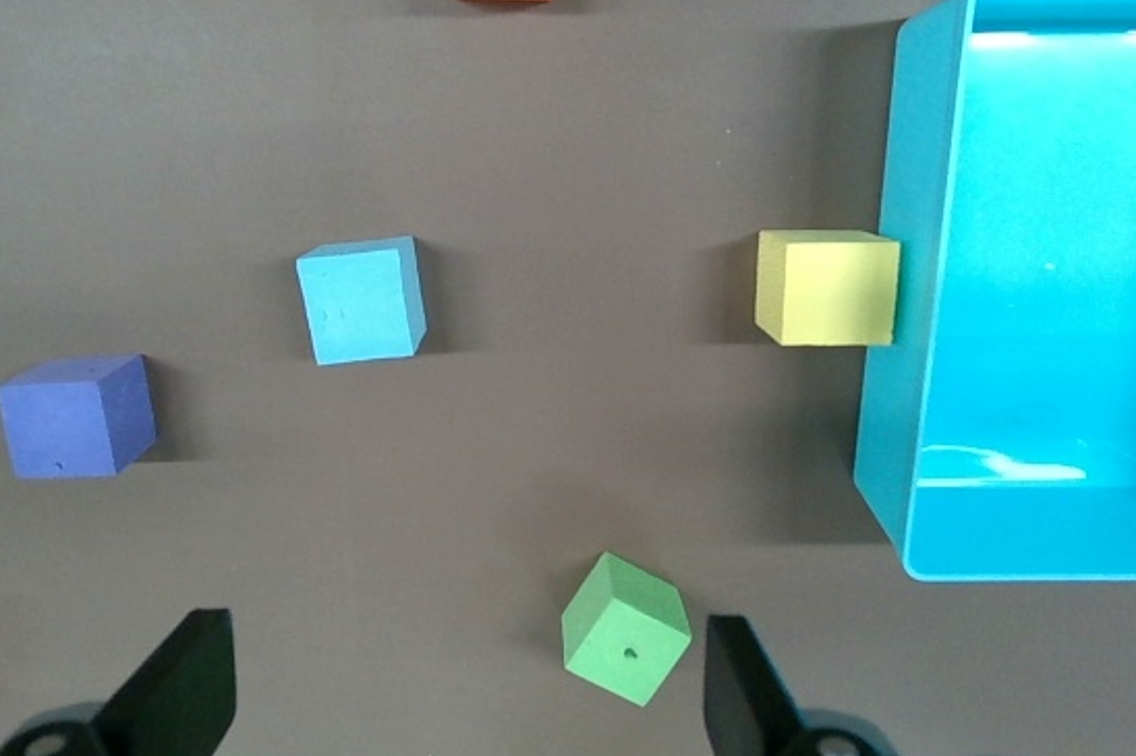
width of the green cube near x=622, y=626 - 3.2 inches
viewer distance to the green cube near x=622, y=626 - 19.9 inches
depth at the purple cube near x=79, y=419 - 18.7 inches
